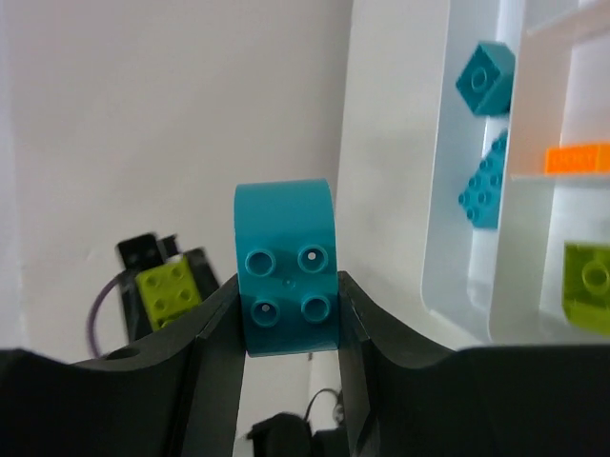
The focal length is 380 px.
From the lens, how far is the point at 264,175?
71.3 cm

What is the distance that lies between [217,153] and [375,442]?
0.66 m

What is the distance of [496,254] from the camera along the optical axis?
219mm

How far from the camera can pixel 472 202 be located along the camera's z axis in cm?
26.9

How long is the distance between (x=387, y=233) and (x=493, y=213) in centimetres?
21.0

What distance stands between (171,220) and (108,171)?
0.13 meters

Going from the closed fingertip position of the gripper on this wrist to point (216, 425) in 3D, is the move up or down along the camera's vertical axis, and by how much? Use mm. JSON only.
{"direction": "down", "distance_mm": 27}

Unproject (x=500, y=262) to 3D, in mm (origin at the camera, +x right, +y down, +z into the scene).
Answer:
(114, 18, 220)

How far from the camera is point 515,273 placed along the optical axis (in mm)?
223

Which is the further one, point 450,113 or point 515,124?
point 450,113

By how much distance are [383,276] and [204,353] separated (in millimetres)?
411

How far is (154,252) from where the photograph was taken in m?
0.39

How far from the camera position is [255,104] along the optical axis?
683 mm

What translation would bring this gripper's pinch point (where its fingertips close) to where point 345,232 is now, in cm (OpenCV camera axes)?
(6.9, -1.7, 47.4)

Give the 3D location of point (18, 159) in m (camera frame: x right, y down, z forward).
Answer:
(-0.468, -0.117, 0.604)

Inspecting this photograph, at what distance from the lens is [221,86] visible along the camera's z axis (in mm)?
662

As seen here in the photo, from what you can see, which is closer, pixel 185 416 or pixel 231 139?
pixel 185 416

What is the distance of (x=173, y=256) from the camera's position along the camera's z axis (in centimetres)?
39.6

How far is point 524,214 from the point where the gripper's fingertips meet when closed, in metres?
0.15

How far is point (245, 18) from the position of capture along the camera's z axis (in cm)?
65.0

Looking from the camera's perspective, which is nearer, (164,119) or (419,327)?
(419,327)

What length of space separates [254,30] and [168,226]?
38.1 centimetres

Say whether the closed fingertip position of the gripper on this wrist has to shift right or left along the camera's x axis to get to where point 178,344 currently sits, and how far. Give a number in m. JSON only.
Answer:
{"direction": "left", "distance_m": 0.022}

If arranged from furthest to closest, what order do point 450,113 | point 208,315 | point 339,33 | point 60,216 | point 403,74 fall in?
point 339,33 > point 60,216 > point 403,74 > point 450,113 > point 208,315

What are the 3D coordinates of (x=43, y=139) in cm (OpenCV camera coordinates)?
(-43.1, -15.0, 60.9)

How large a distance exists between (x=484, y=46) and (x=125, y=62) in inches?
23.41

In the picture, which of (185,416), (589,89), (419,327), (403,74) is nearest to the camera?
(185,416)
